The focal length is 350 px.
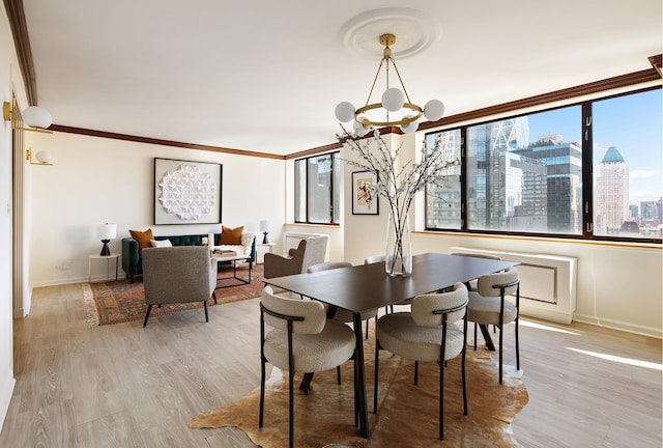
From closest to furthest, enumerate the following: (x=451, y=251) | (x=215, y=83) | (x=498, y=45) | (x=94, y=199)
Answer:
1. (x=498, y=45)
2. (x=215, y=83)
3. (x=451, y=251)
4. (x=94, y=199)

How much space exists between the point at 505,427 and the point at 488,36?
2674 mm

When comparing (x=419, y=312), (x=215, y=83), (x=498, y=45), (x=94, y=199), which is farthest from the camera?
(x=94, y=199)

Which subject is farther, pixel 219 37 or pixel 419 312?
pixel 219 37

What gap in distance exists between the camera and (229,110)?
4672 mm

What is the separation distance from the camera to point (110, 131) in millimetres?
5840

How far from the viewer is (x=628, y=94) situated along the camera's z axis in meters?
3.56

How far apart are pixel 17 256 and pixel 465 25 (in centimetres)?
480

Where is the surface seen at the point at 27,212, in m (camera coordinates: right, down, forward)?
(-3.76, -0.15, 4.37)

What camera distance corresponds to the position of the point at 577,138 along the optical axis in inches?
153

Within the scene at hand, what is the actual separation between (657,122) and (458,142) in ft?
6.90

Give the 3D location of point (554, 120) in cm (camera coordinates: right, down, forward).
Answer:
(257, -119, 407)

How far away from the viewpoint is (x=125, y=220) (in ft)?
20.1

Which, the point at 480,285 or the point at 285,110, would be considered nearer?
the point at 480,285

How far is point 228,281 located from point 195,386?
11.2 feet

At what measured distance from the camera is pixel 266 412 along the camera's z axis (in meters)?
2.08

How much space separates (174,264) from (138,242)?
2680mm

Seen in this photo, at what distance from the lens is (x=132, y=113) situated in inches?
190

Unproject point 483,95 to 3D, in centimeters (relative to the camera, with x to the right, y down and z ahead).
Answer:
(175, -147, 406)

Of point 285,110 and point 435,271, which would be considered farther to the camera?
point 285,110

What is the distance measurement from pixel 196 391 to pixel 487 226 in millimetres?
3918

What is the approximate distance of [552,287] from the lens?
369 cm

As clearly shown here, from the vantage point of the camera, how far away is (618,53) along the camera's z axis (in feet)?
9.82
